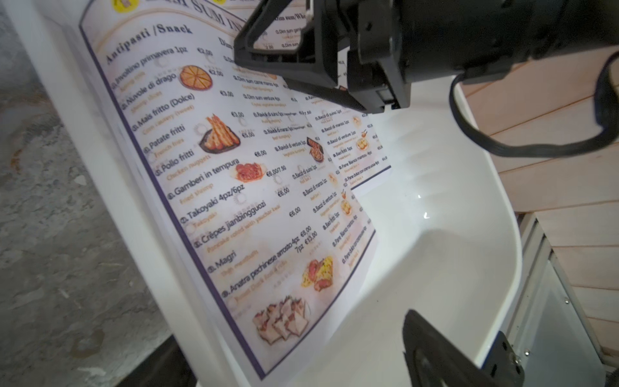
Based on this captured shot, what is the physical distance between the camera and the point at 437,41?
101 mm

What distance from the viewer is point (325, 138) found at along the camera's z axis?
0.194 m

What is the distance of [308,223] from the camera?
0.479 ft

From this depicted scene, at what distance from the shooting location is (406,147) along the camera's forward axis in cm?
22.5

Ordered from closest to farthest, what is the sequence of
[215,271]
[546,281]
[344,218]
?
[215,271] → [344,218] → [546,281]

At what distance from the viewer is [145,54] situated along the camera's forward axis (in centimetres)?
11.1

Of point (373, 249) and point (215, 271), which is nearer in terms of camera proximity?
point (215, 271)

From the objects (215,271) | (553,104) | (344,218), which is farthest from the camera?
(553,104)

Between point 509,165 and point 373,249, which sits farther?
point 509,165

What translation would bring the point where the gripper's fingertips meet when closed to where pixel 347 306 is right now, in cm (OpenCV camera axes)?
(3.1, 2.2, 5.9)

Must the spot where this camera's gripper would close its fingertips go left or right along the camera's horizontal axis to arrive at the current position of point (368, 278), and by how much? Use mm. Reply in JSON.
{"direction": "right", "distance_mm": 59}

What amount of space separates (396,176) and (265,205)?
0.528 ft

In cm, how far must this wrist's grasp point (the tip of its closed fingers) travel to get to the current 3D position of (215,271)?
4.7

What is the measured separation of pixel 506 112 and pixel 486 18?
1.061 ft

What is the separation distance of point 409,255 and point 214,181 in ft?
0.652

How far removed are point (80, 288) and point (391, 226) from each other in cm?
23.3

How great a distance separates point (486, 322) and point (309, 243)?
0.448 feet

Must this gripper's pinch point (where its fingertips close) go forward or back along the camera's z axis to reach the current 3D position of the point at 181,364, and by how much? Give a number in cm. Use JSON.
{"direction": "back", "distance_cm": 2.0}

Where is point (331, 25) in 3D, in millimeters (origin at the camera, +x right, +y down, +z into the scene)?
(13, -78, 105)

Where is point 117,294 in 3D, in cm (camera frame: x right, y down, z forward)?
(-10.6, 5.1, 12.4)

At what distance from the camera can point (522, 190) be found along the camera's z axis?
356 millimetres

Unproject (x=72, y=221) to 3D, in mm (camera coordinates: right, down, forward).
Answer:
(-129, 12, 120)

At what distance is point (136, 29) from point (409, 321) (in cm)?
18.3

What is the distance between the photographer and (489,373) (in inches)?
9.35

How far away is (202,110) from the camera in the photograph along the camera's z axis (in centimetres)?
11.9

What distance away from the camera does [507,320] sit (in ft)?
0.921

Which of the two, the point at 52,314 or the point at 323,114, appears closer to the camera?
the point at 52,314
